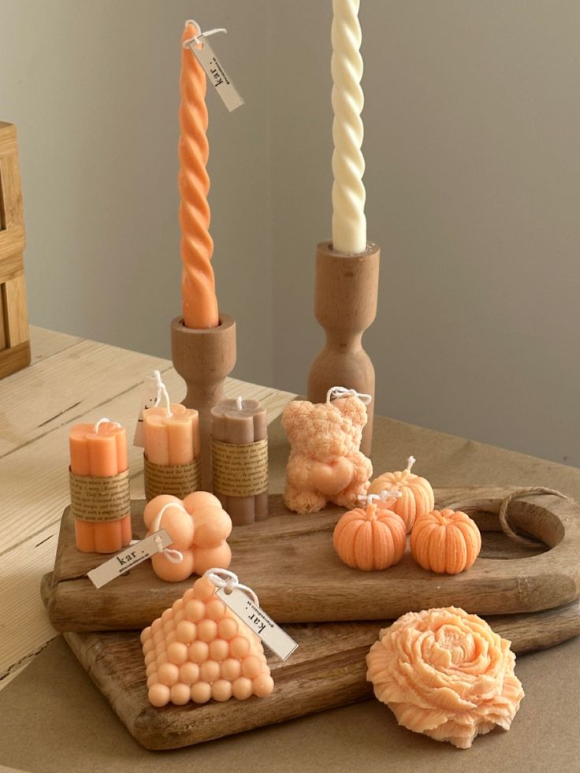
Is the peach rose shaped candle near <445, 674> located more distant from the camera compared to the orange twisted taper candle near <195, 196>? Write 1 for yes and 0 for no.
0
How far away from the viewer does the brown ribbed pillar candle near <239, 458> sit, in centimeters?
105.0cm
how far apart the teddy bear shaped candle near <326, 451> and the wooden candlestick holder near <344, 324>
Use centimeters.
13.8cm
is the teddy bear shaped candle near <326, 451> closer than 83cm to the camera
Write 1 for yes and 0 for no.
0
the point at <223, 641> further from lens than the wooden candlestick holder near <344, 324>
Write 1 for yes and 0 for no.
0
